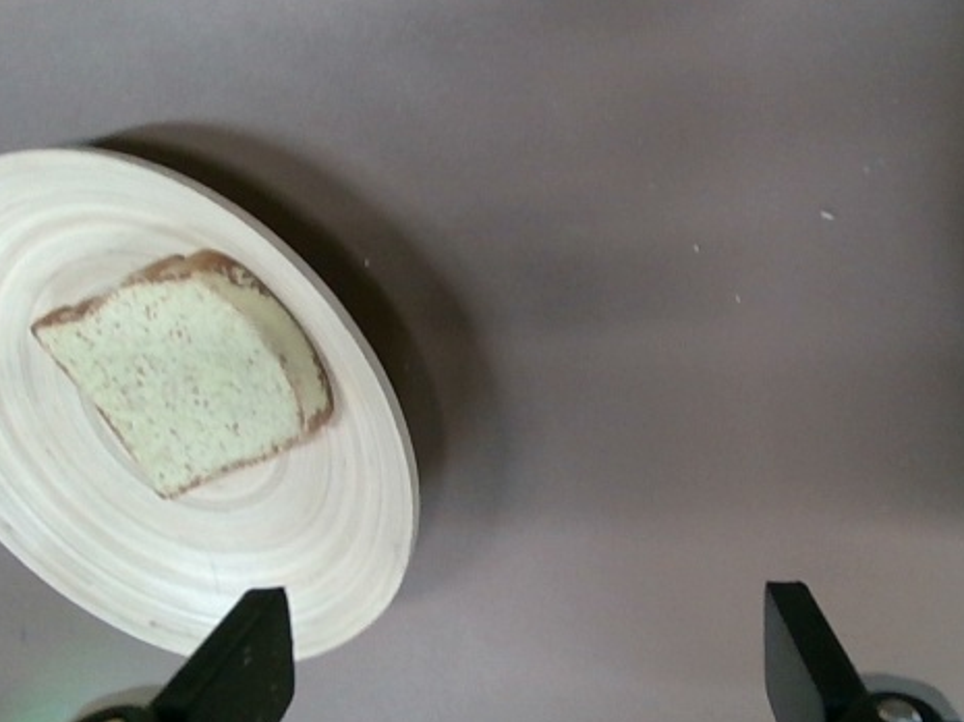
To sit at the horizontal centre of the frame, the plate located at (30, 231) should move right.
The sideways direction that takes the gripper away from the bread located at (200, 370) is right.
For the bread located at (200, 370) versus the plate located at (30, 231) in the camera frame, the vertical direction is down.
